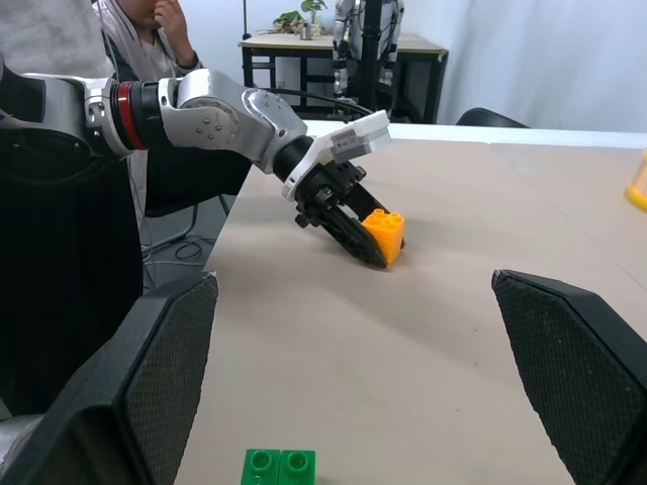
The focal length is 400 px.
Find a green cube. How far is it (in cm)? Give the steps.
Pixel: (261, 462)
Endpoints: (244, 466), (279, 466)
Span in the image = 279 - 244 = 35 px
Physical span ~ 1.4 cm
Distance from the camera = focal length * physical span / span in the image = 400 * 1.4 / 35 = 16.0 cm
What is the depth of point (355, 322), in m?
0.286
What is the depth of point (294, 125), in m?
0.364
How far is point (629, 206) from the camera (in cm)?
47.5
